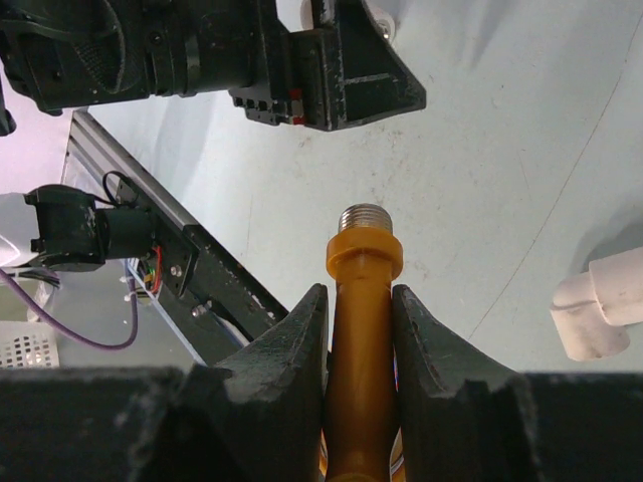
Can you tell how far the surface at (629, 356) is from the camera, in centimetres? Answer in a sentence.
The surface at (629, 356) is at a depth of 23 cm.
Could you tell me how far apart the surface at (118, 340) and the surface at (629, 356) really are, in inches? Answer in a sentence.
Measured point to point, the surface at (118, 340) and the surface at (629, 356) are 26 in apart.
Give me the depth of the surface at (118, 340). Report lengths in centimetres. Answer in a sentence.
Looking through the camera, the surface at (118, 340) is about 67 cm away.
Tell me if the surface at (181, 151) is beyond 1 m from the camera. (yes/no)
no
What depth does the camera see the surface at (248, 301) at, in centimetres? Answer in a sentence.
Seen from the camera, the surface at (248, 301) lies at a depth of 46 cm.
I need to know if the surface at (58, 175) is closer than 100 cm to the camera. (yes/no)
yes
